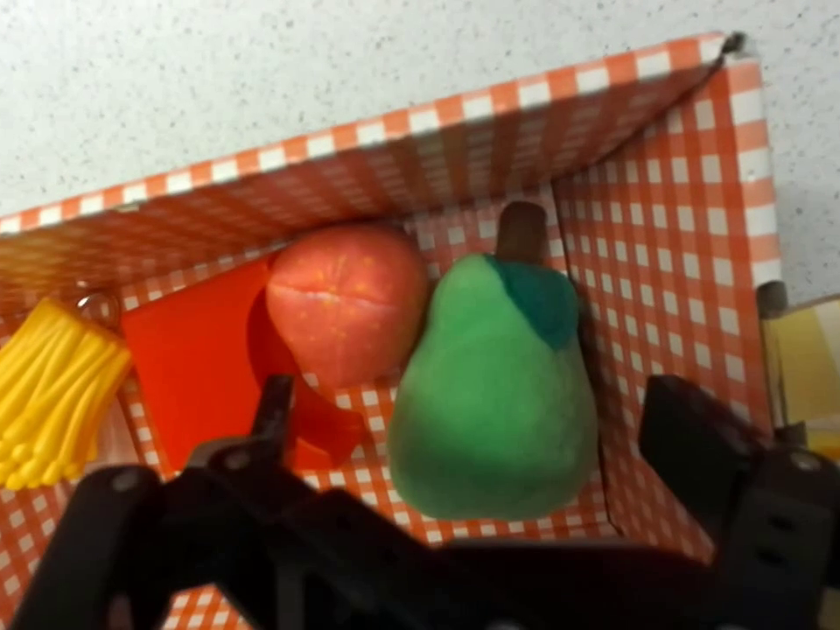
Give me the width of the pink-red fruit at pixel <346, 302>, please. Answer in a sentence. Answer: The breadth of the pink-red fruit at pixel <346, 302> is about 50 mm.
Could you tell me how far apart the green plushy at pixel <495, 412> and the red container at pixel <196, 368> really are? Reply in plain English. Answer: Straight-line distance, the green plushy at pixel <495, 412> to the red container at pixel <196, 368>: 101 mm.
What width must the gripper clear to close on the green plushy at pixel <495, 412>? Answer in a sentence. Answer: The span of the green plushy at pixel <495, 412> from edge to edge is 52 mm.
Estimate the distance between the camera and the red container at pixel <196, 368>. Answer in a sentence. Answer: The red container at pixel <196, 368> lies at roughly 219 mm from the camera.
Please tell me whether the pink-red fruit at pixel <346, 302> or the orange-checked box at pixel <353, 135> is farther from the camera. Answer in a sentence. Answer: From the camera's viewpoint, the farther of the pink-red fruit at pixel <346, 302> and the orange-checked box at pixel <353, 135> is the pink-red fruit.
